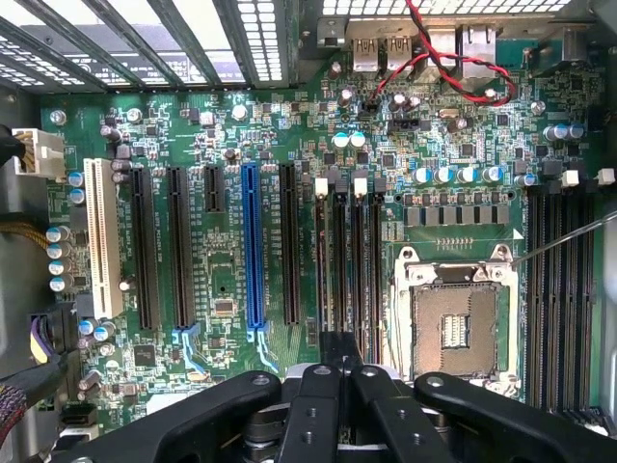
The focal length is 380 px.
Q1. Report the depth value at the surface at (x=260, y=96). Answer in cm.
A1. 21.2 centimetres

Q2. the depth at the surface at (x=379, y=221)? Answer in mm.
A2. 216 millimetres

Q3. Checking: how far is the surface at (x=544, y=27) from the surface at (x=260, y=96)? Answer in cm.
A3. 15.0 centimetres

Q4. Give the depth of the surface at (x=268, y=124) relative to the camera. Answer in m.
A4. 0.214 metres

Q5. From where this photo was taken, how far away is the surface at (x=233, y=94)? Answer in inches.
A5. 8.3 inches

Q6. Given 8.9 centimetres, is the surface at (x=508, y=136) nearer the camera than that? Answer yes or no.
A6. No

